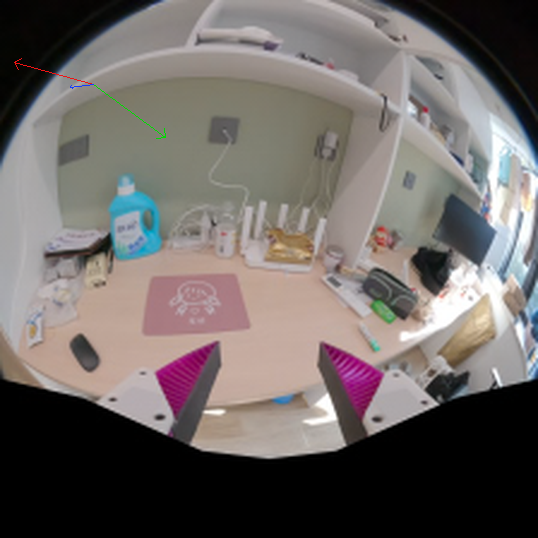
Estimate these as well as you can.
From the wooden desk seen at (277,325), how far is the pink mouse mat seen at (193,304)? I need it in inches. 8.7 inches.
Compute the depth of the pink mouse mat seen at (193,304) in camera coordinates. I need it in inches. 20.0 inches.
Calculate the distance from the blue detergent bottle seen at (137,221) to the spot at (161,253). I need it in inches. 5.8 inches.
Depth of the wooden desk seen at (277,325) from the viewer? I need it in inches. 19.9 inches.
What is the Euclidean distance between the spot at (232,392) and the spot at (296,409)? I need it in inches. 34.9 inches.
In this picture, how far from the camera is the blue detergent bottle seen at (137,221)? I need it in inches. 21.5 inches.
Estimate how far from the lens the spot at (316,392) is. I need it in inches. 37.7 inches.
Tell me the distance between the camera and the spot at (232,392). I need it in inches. 13.6 inches.
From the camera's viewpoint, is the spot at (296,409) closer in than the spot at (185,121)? No.
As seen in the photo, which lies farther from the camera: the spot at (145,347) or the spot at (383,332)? The spot at (383,332).
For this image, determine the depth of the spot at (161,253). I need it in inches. 25.9 inches.
